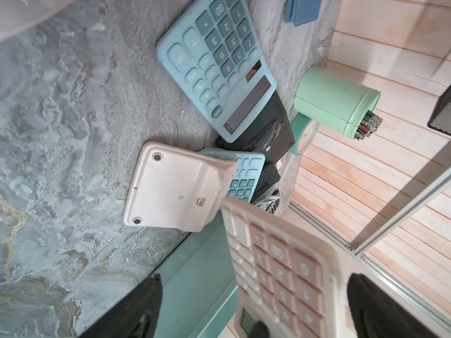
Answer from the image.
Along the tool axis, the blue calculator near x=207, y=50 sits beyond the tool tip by 7.3 in.
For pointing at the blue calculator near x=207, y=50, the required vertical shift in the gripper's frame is up.
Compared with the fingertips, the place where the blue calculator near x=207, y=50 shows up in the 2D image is higher.
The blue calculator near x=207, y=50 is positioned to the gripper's left.
